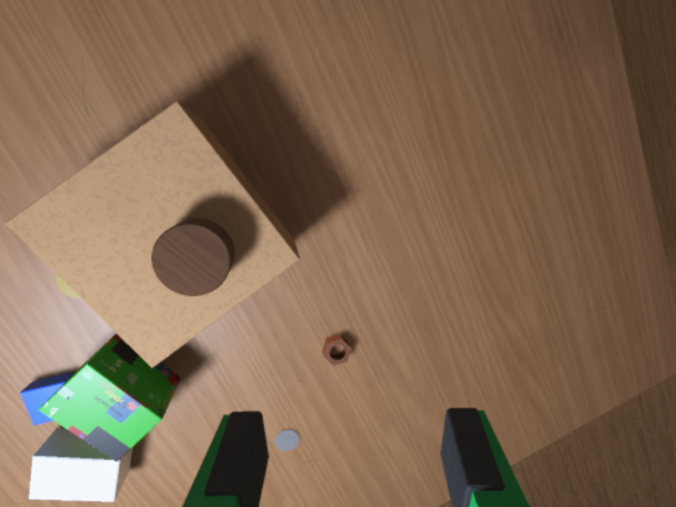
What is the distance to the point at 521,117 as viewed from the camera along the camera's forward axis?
401 mm

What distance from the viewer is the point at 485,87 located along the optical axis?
39.0 cm

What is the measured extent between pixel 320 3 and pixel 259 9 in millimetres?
52

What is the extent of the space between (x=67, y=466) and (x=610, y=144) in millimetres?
606

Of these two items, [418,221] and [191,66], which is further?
[418,221]

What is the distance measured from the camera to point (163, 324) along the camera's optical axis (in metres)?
0.300

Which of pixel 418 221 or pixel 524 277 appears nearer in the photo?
pixel 418 221

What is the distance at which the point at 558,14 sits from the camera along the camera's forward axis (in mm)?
387

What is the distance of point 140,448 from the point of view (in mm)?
408

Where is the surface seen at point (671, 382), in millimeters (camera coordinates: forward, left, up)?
(1342, -1164, -450)

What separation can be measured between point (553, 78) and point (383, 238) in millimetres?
232

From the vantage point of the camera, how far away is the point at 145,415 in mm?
330

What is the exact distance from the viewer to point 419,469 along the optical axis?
46.4 centimetres

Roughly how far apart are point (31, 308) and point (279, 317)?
8.37 inches

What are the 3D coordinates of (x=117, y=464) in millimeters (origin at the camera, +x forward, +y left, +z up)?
(364, 193, -186)

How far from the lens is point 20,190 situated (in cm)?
35.1

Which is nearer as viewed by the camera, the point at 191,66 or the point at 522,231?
the point at 191,66
